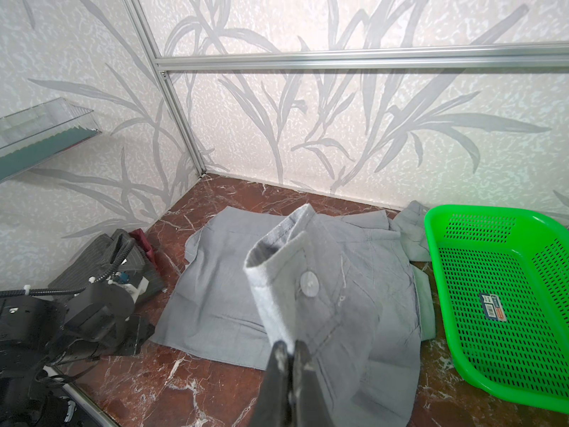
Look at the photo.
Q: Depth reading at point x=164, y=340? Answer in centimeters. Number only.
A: 55.1
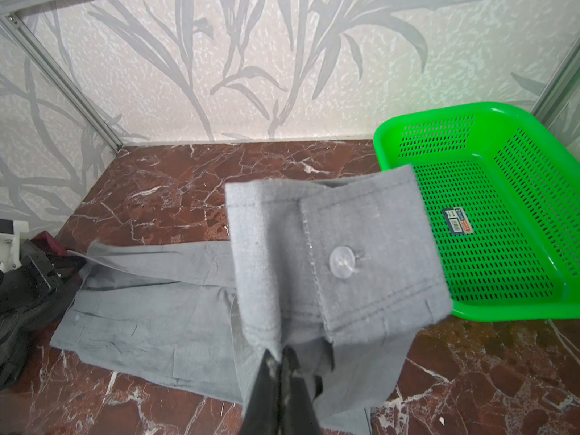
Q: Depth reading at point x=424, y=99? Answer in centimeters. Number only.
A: 58.1
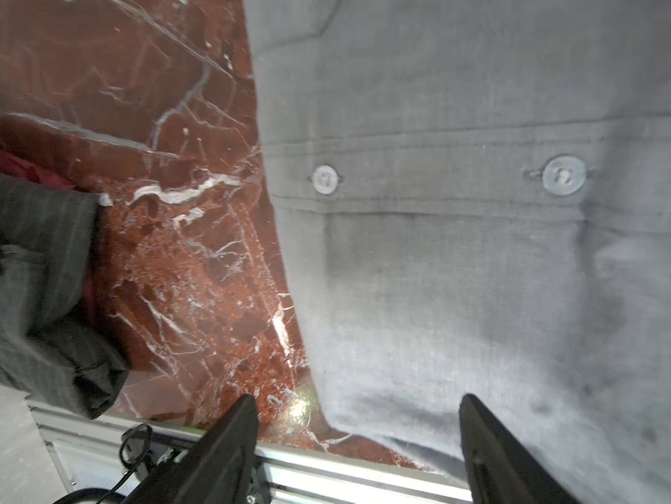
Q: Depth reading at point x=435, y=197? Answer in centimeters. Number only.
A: 11.4
